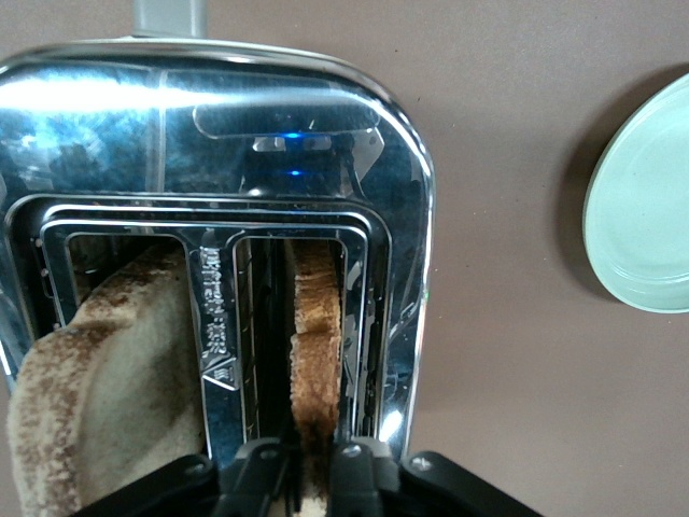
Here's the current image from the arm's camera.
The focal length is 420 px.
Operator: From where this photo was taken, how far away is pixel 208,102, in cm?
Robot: I'd estimate 11.5cm.
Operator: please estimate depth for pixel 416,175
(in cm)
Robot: About 13.0cm from the camera.
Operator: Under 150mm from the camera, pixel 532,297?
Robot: no
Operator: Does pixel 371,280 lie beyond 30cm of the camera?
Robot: no
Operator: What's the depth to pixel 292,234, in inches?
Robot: Around 5.3in.
